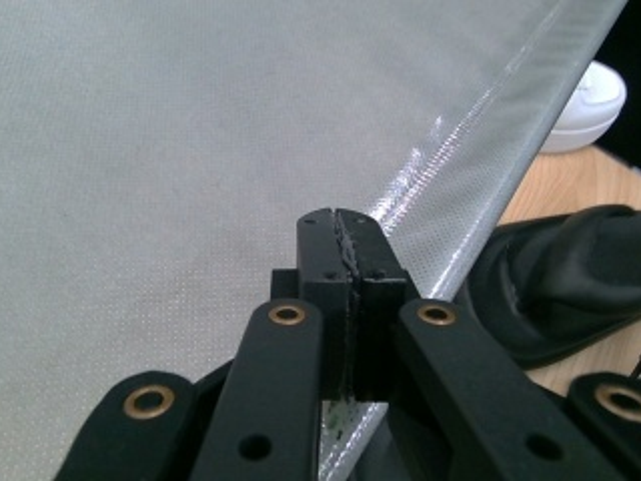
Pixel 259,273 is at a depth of 4 inches.
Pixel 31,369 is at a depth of 3 inches.
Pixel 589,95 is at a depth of 18 inches.
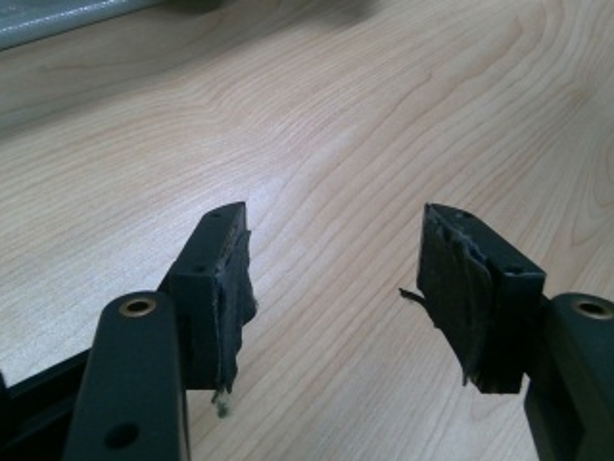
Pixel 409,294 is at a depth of 7 inches.
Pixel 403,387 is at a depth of 7 inches.
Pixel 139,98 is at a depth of 7 inches.
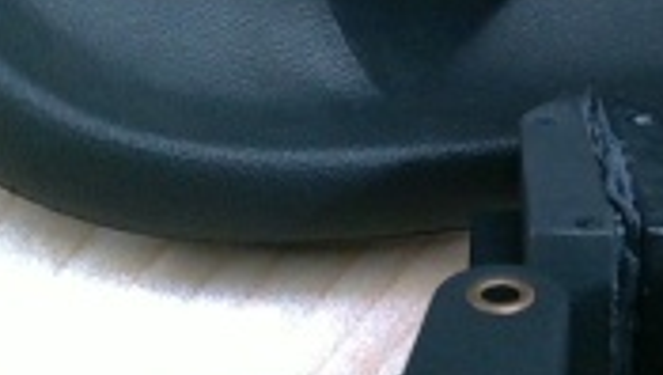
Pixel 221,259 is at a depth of 5 inches.
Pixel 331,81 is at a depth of 4 inches.
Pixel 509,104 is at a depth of 4 inches.
